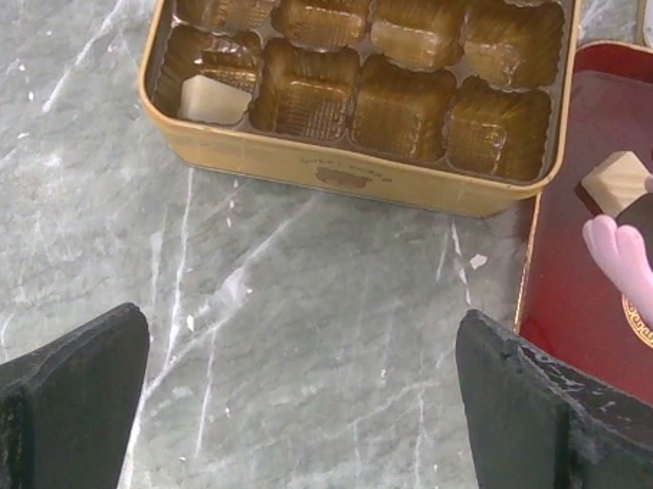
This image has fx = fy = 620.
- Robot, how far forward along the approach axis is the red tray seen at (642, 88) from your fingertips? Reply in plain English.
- In the pointing direction, the distance still to close between the jaws and the red tray seen at (642, 88) is 19.4 cm.
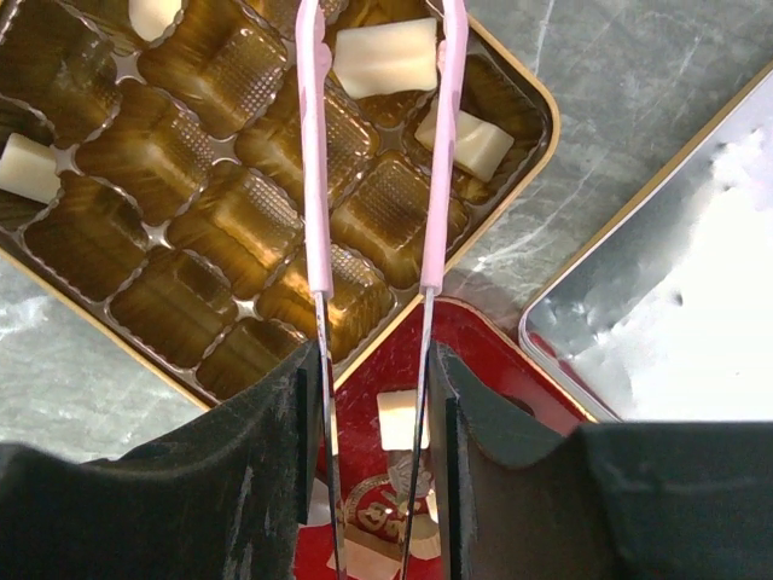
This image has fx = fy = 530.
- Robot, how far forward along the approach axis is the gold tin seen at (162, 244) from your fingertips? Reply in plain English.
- In the pointing direction, the distance still to close between the jaws and the gold tin seen at (162, 244) is 5.6 cm.
